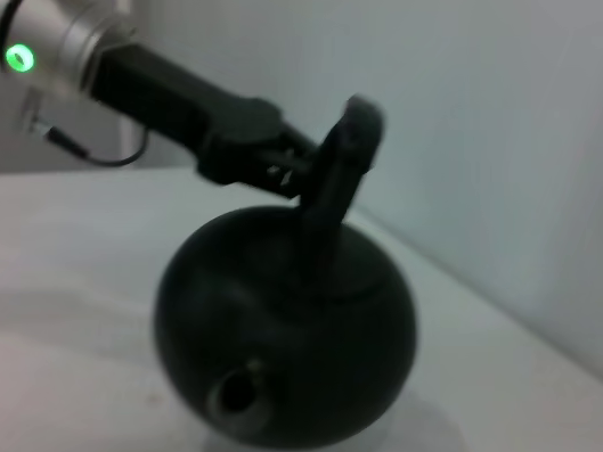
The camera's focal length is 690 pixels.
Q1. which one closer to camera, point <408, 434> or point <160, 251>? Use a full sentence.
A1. Between point <408, 434> and point <160, 251>, the one closer to the camera is point <408, 434>.

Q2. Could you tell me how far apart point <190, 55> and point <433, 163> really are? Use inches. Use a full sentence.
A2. Taking depth into account, point <190, 55> and point <433, 163> are 24.1 inches apart.

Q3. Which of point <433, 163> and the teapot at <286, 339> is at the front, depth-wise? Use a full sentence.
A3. Between point <433, 163> and the teapot at <286, 339>, the lens is nearest to the teapot at <286, 339>.

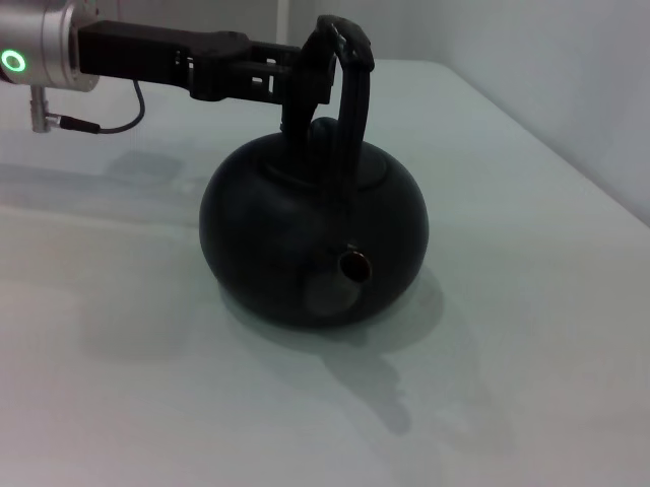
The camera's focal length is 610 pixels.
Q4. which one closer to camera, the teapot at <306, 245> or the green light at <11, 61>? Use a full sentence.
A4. Between the teapot at <306, 245> and the green light at <11, 61>, the one closer to the camera is the teapot.

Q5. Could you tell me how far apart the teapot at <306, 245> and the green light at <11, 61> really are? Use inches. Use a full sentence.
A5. Taking depth into account, the teapot at <306, 245> and the green light at <11, 61> are 7.8 inches apart.

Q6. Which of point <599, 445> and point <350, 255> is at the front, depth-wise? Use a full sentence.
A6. Between point <599, 445> and point <350, 255>, the lens is nearest to point <350, 255>.

